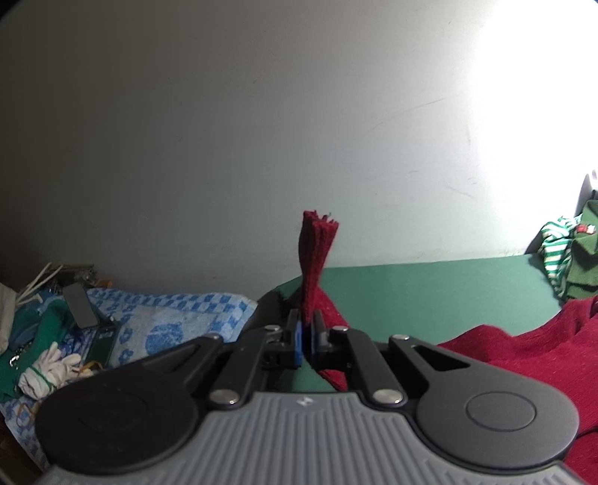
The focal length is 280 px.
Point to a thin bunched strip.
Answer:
[315,261]

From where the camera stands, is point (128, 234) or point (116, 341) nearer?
point (116, 341)

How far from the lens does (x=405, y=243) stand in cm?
47.1

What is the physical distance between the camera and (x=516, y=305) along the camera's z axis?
1.083 feet

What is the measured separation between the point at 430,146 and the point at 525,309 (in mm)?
299

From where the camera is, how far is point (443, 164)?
400 millimetres

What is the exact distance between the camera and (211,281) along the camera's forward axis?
21.90 inches

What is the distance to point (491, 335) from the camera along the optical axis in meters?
0.267

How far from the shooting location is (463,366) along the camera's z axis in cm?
7.1

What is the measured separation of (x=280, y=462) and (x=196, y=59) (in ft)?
1.652

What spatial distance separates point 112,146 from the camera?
1.441 feet

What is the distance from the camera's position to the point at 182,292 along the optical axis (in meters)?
0.580

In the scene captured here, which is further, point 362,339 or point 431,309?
point 431,309

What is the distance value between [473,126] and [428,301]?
0.960ft

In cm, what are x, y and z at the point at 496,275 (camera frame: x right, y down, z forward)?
(33.4, 5.3, 40.6)

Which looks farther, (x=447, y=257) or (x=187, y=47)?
(x=447, y=257)

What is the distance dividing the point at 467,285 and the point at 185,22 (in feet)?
2.149

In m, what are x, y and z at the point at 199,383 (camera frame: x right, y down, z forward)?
(-0.031, 0.039, 0.068)
